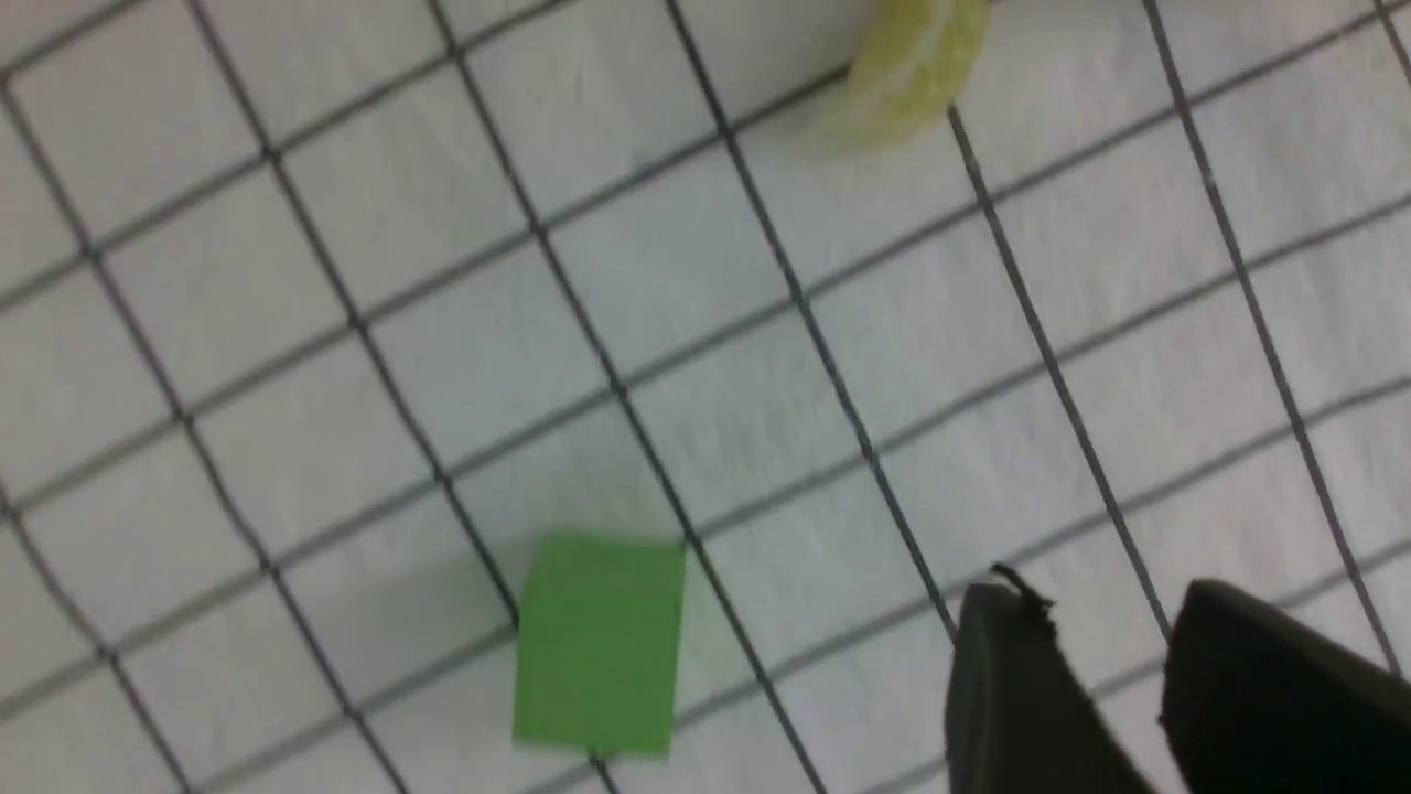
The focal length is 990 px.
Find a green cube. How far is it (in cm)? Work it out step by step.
Pixel: (600, 610)
Edges: (590, 750), (607, 539)
Apparent size = √((607 - 590)² + (750 - 539)²) = 212 px
True size ≈ 4.6 cm
Distance = focal length · true size / apparent size = 990 · 4.6 / 212 = 21.5 cm
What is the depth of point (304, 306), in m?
0.225
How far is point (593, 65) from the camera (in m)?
0.218
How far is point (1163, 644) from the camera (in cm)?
11.2
